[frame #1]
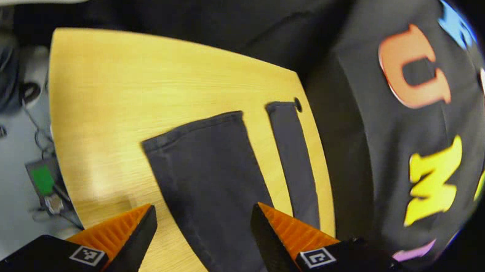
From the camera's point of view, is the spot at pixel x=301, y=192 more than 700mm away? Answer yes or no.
no
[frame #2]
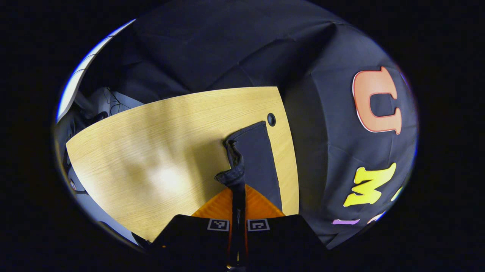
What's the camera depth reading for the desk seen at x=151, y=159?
177mm
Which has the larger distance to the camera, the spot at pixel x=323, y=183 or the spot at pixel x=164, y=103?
the spot at pixel x=323, y=183
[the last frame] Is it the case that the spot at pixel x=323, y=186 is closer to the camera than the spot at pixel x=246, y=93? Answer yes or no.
no
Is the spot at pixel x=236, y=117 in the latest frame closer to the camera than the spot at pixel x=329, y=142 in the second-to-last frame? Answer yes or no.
yes
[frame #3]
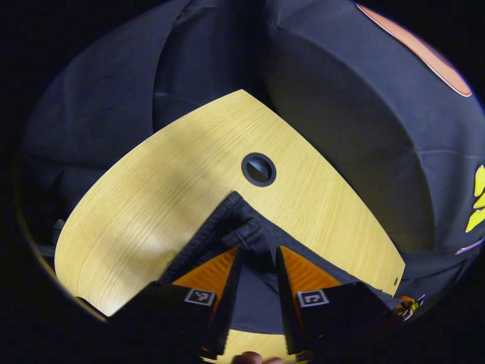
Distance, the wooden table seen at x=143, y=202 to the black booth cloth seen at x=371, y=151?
361mm
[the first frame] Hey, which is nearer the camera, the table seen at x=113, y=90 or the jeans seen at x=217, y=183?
the table
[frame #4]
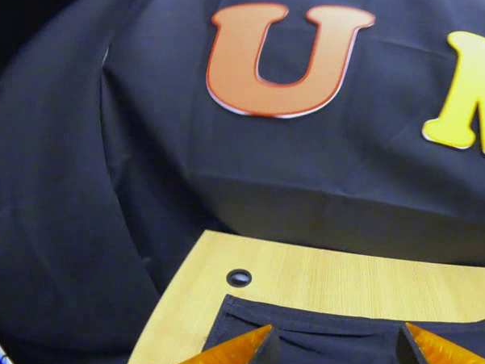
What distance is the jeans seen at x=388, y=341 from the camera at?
299mm
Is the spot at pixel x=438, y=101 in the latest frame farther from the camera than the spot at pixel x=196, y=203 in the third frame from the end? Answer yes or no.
yes
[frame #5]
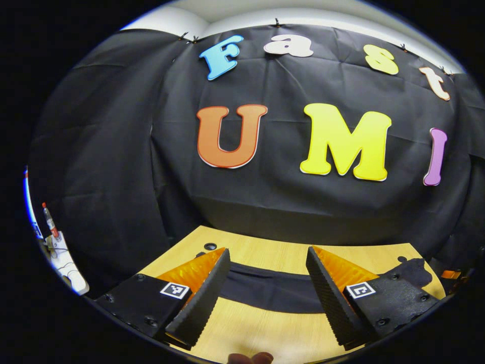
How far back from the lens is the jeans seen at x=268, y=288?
363mm
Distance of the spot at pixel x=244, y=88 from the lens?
583mm
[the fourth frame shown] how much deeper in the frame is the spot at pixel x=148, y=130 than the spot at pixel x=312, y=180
86mm
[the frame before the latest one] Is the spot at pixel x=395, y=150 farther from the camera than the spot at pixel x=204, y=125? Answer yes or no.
no
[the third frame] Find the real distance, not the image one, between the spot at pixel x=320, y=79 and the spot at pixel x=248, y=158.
188mm
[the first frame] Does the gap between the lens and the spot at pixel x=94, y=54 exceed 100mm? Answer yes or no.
yes
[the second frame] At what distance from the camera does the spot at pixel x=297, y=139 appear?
534mm
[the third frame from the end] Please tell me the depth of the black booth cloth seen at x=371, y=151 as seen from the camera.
221mm
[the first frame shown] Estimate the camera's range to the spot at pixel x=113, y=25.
575mm
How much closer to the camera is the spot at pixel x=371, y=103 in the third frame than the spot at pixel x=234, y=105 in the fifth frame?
453mm
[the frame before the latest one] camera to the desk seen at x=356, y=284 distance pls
463mm
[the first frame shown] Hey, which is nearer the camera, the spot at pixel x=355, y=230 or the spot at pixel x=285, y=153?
the spot at pixel x=285, y=153
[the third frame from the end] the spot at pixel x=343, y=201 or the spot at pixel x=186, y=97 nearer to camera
the spot at pixel x=343, y=201
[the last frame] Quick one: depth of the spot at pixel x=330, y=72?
424mm
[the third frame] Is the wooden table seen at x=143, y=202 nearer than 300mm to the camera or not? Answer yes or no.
yes
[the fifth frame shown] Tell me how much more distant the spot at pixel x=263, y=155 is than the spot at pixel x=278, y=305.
294mm
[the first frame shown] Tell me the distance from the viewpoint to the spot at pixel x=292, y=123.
476mm
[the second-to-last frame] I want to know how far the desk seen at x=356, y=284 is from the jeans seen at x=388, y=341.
174mm
